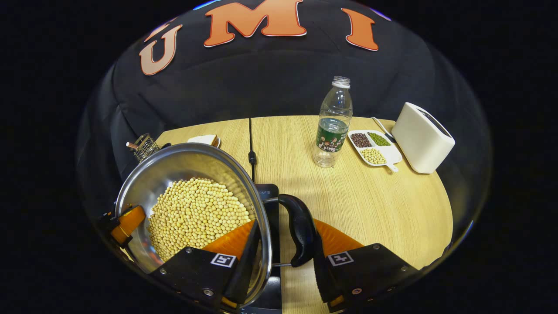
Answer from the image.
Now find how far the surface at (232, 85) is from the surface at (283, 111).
~23.1 cm

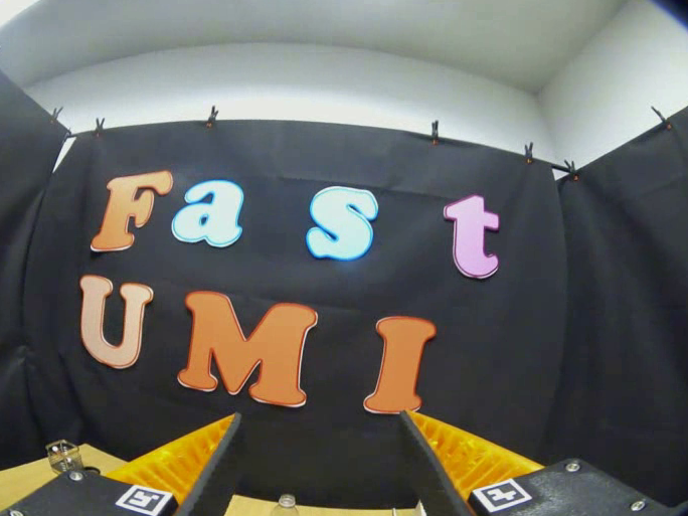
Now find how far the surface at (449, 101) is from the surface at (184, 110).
~110.9 cm

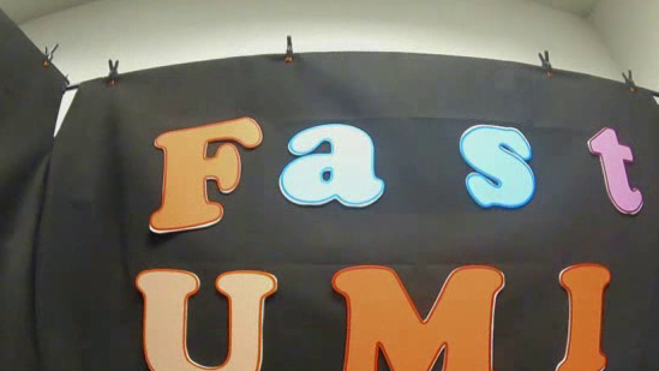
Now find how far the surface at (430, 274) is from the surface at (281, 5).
~136.4 cm

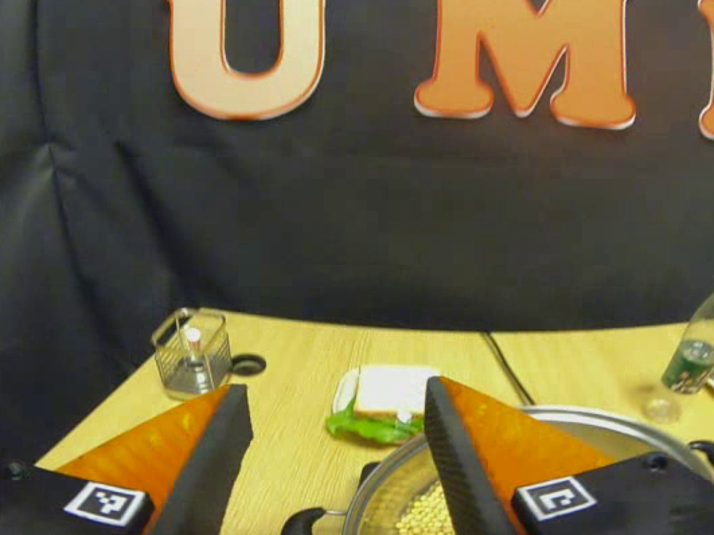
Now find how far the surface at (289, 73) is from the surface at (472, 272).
~40.4 cm

